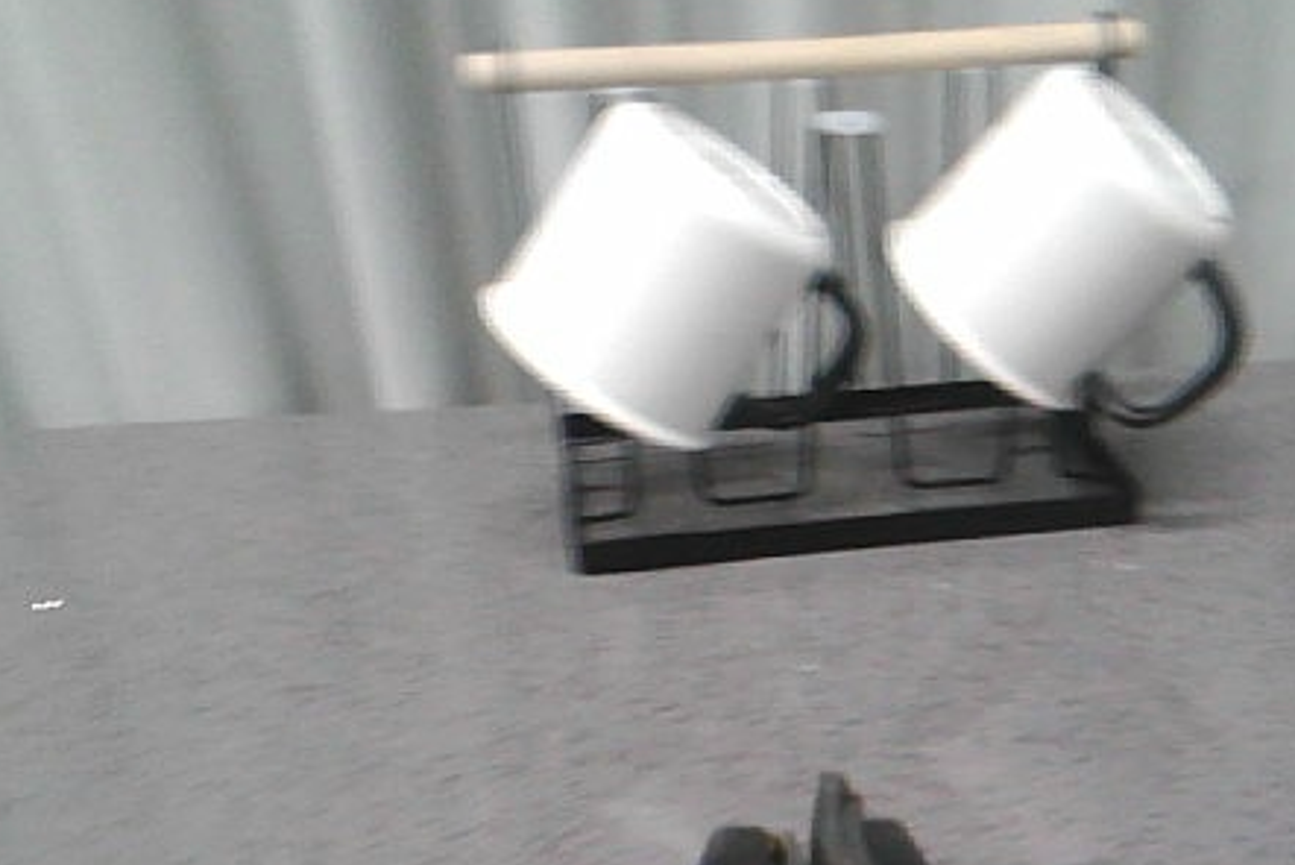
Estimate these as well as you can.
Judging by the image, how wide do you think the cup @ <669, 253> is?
around 12.4 cm
